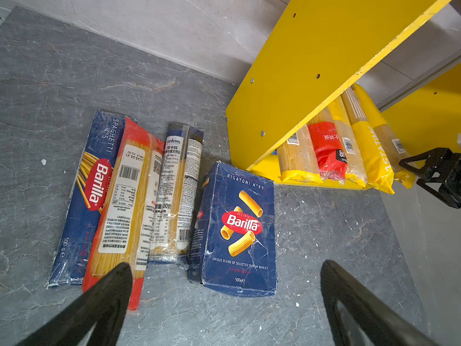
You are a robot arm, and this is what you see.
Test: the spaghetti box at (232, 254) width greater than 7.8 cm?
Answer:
yes
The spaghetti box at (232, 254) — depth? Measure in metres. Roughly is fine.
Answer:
Somewhere near 0.32 m.
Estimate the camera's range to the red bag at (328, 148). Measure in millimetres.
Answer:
I'd estimate 360 mm.
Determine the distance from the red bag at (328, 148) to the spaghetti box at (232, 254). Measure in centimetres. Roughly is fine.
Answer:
25 cm
